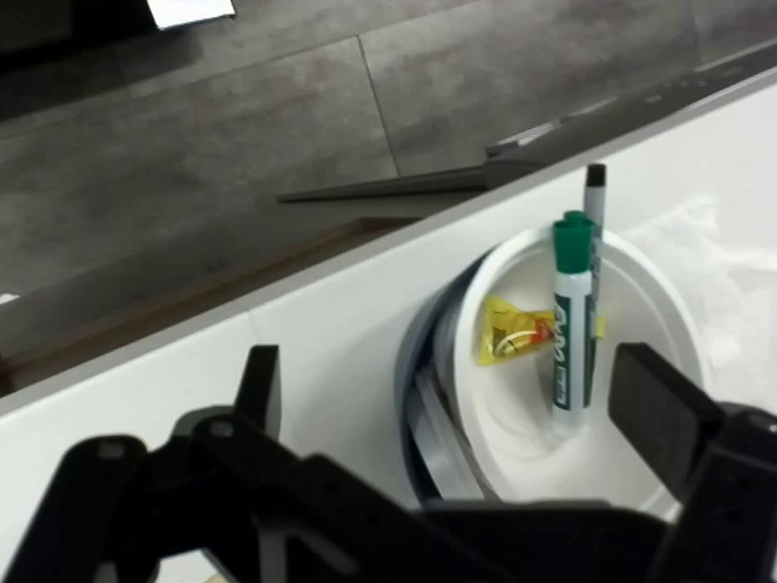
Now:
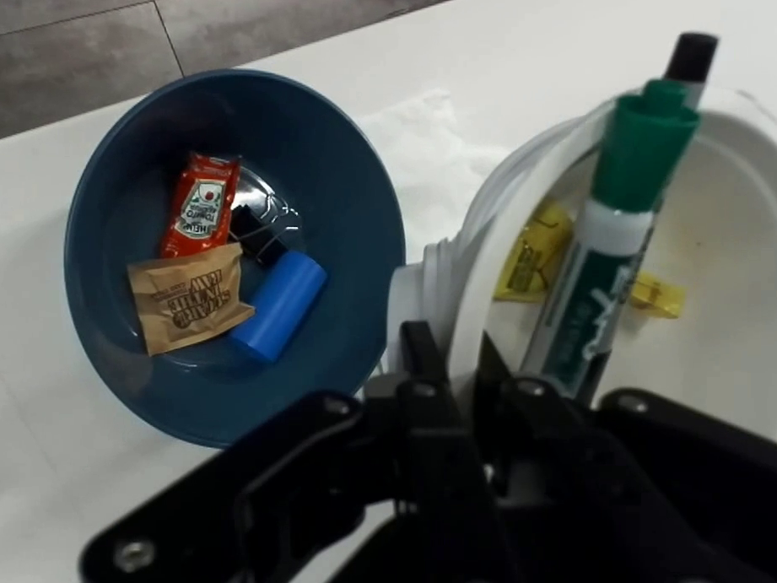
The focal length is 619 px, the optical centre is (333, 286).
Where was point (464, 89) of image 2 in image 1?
[729, 196]
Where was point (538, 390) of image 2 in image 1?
on the gripper
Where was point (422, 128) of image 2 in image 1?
[683, 238]
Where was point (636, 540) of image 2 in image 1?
on the gripper
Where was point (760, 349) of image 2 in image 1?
out of view
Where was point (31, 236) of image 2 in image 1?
[346, 356]
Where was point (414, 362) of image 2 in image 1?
on the gripper
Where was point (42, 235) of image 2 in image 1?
[354, 355]
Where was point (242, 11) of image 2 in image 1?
[436, 39]
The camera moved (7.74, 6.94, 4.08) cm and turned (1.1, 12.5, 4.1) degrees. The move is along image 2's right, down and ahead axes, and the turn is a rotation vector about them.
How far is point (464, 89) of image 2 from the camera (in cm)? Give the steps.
Same point in image 1: (729, 196)
Lens distortion: small
Without the rotation = (729, 196) rotated by (-1.1, -12.5, -4.1) degrees = (553, 196)
Disparity in y = 196 - 89 = 107 px
Pixels from centre = 196 - 286 = -90 px
Depth = (focal length * move down - pixels from centre * move ahead) / disparity = (619 * 6.94 - (-90) * 4.08) / 107 = (4295.86 - (-367.2)) / 107 = 4663.06 / 107 = 43.6 cm
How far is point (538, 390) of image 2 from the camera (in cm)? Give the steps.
Same point in image 1: it moves with the camera, so can't triangulate
Depth ≈ 12.7 cm
